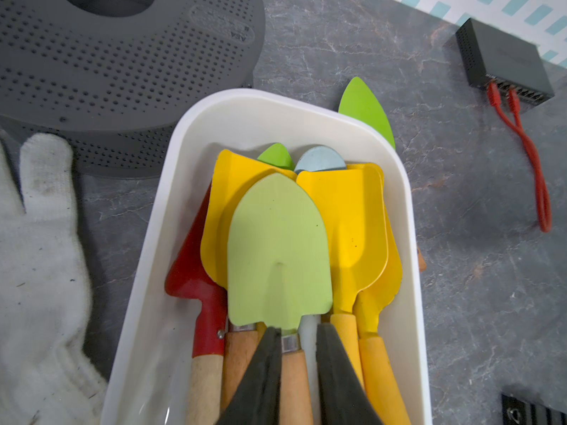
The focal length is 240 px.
(1) For the pale green blade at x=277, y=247 to have a smaller x coordinate than the shovel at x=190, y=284, which way must the x-axis increase across the image: right or left?
Solution: left
(2) In a Ken Burns effect going from the pale green blade to the shovel, does the view drift left or right?
Solution: left
